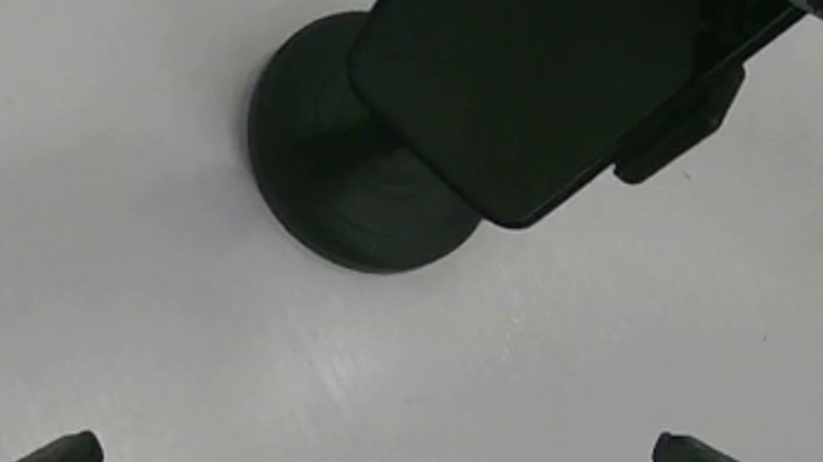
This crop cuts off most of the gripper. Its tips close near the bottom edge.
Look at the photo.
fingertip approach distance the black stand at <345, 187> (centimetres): 20.1
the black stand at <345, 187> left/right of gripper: left
